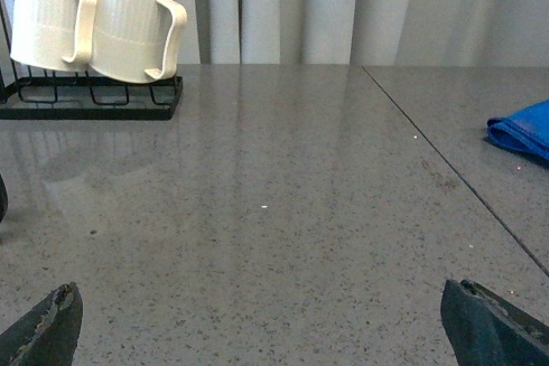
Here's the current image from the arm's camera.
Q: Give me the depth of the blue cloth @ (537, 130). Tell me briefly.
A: 39.8 centimeters from the camera.
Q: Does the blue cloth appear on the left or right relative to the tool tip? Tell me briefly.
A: Right, I think.
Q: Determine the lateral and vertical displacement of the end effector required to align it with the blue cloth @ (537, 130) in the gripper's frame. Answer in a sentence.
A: It's 28.4 centimeters to the right and 8.1 centimeters down.
